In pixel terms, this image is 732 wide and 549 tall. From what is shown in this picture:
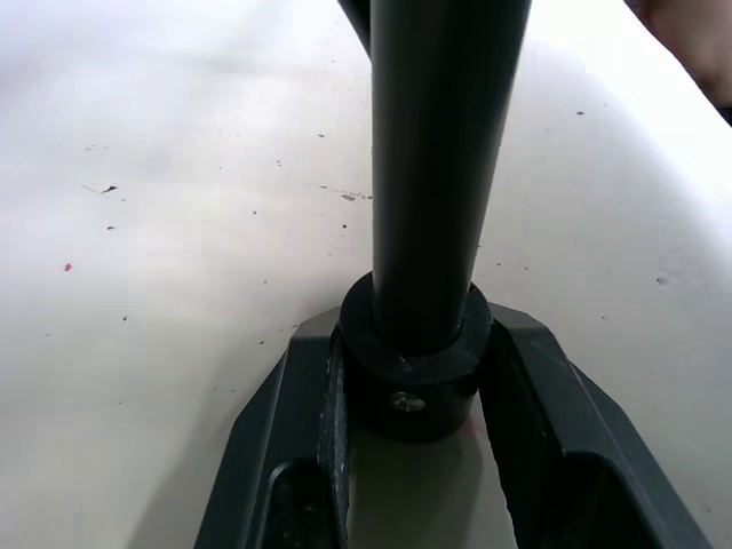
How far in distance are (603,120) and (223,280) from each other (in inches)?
6.45

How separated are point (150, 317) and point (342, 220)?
0.06m

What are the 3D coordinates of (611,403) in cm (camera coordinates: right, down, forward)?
(3.5, 1.8, 6.4)

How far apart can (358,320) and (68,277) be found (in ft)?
0.28

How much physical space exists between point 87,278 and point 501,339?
0.10 meters

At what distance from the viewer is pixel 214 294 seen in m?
0.11

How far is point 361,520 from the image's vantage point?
82 millimetres

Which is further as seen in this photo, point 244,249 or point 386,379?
point 244,249

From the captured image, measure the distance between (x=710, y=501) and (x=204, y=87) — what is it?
199 millimetres

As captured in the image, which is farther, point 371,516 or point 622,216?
point 622,216

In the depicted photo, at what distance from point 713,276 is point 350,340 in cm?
11.7

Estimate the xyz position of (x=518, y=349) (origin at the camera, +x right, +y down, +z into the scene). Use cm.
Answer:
(2.4, 1.2, 7.1)

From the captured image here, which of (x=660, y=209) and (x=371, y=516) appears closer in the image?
(x=371, y=516)

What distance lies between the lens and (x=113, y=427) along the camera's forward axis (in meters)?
0.09

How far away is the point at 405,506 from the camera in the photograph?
0.08 metres

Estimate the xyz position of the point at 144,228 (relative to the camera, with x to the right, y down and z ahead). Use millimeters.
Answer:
(-63, -13, 127)

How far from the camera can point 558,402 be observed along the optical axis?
0.06m

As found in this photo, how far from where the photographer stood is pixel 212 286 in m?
0.11

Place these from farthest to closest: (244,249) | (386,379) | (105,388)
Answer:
(244,249)
(105,388)
(386,379)

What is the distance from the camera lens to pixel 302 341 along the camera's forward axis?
75 millimetres

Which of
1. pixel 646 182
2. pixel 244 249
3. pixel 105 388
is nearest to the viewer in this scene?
pixel 105 388

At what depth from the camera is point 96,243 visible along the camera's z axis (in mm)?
123

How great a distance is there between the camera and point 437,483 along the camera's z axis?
86 millimetres
